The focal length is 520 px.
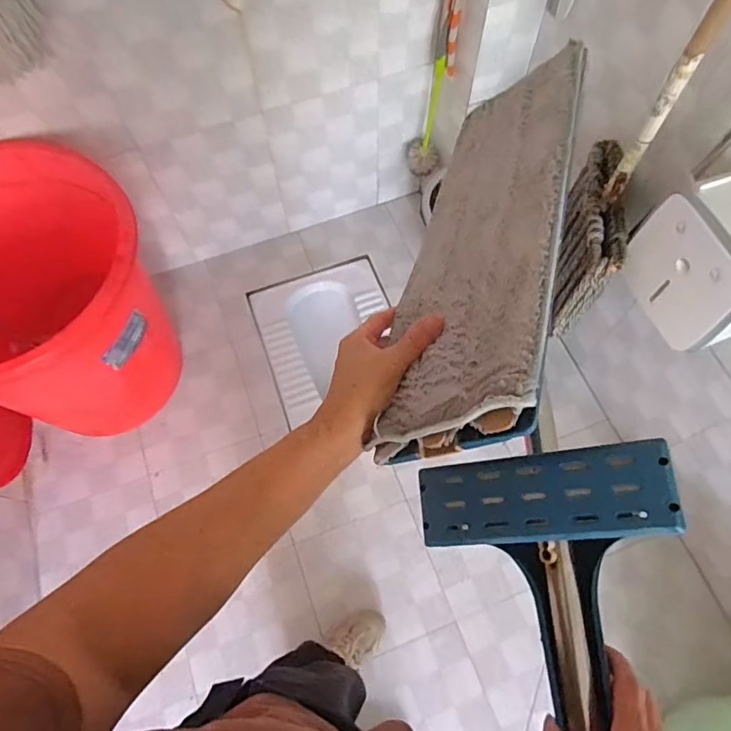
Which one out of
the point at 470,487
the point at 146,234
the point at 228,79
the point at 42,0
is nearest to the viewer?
the point at 470,487

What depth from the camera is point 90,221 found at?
131.1 cm

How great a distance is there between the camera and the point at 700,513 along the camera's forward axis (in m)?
1.17

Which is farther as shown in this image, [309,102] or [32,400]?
[309,102]

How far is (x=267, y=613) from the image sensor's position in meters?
1.20

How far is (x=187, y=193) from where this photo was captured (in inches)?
53.94

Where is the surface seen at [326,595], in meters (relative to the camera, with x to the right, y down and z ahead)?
(-0.091, 0.545, 1.219)

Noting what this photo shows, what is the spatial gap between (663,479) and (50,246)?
1.44m

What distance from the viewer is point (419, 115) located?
4.463ft

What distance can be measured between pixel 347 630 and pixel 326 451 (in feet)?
3.05

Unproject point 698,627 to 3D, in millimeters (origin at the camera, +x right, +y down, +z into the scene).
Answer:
(751, 590, 1158)

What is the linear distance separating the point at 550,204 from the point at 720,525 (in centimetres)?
108.4

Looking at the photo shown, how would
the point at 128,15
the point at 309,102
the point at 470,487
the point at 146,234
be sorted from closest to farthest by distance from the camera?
the point at 470,487
the point at 128,15
the point at 309,102
the point at 146,234

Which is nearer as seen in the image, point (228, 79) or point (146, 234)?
point (228, 79)

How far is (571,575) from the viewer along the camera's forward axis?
37.3 cm

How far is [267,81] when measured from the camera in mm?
1161

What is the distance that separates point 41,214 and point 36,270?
14.7 cm

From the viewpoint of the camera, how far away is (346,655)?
3.513 ft

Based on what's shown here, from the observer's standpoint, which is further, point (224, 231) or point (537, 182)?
point (224, 231)

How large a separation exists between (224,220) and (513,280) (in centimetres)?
130.7

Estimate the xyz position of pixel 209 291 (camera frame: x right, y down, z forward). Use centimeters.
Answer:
(-45.0, -21.2, 151.9)

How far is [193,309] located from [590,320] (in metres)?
1.07

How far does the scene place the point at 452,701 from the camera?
1136 mm
